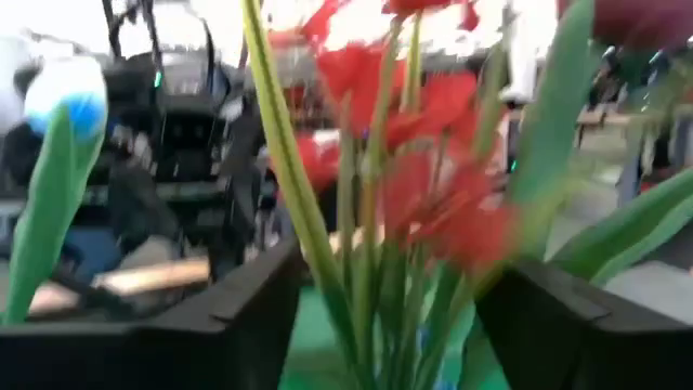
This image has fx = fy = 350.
depth from camera for the point at (548,116)
Answer in millimetres.
85mm
From where the camera stands, is the point at (442,171) or the point at (678,111) closer?
the point at (442,171)
How far does the point at (442,171) sit from the point at (610,243) in millimetres?
54mm
Depth reading at the point at (533,176) in millimetres?
86mm
If I'm looking through this camera, how far away is the point at (391,323) in millimetres?
91mm
does the point at (610,243) exceed 200mm in distance from the camera
Write 1 for yes and 0 for no.
0
